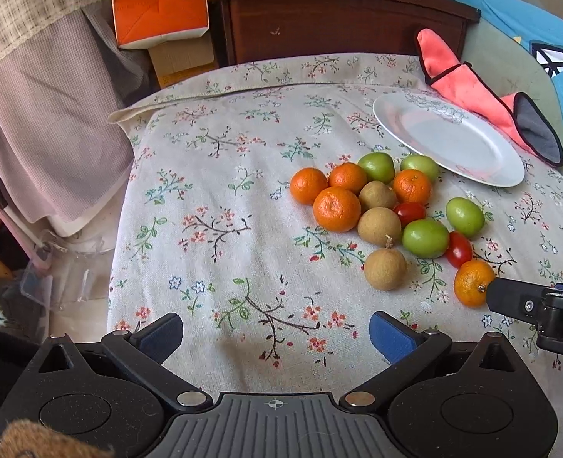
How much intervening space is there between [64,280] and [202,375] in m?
0.64

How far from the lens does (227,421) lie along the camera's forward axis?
0.05 m

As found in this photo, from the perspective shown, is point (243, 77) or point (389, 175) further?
point (243, 77)

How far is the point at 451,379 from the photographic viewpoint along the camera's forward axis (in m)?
0.06

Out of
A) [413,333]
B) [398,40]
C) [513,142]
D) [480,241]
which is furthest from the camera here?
[398,40]

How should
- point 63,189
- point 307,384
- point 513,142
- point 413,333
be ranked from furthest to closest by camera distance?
point 63,189, point 513,142, point 307,384, point 413,333

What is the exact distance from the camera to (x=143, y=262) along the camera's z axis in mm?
201

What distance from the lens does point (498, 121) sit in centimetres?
34.2

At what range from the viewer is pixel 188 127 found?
320mm

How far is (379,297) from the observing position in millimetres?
174

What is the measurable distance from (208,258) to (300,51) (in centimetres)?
37.2

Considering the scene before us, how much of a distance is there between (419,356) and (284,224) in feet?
0.50

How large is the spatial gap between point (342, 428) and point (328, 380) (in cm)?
10.7

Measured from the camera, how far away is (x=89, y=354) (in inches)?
2.89

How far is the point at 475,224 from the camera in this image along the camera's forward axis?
0.612 feet

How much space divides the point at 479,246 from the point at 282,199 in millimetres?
170

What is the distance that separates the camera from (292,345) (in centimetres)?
15.8

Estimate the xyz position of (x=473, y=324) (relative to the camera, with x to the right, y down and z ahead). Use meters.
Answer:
(0.131, 0.063, 0.156)

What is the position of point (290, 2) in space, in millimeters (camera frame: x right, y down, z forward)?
(15, -337, 329)

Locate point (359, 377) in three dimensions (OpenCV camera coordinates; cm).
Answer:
(4.5, 8.4, 14.5)

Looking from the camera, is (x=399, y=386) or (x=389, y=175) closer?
(x=399, y=386)

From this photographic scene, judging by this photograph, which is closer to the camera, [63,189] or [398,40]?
[398,40]

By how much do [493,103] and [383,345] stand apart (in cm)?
44.8
